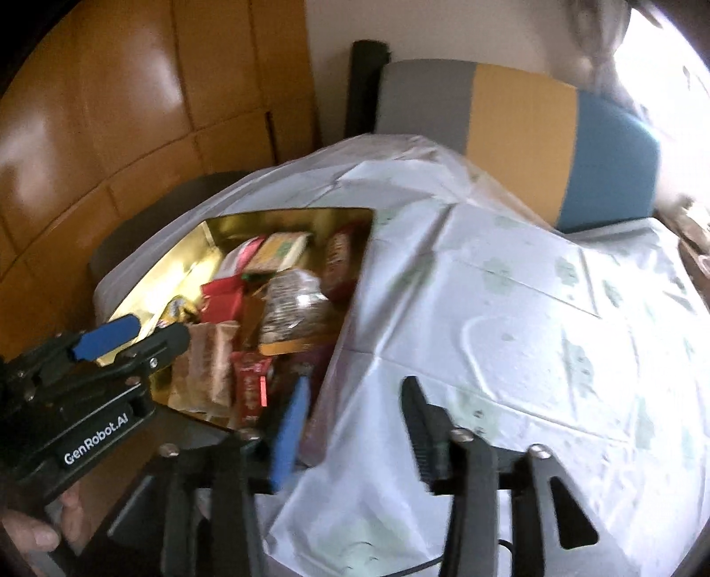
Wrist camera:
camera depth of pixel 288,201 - 47.6 centimetres
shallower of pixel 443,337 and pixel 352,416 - pixel 352,416
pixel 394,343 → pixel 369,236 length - 11.1 centimetres
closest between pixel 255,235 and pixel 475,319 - pixel 475,319
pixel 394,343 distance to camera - 23.8 centimetres
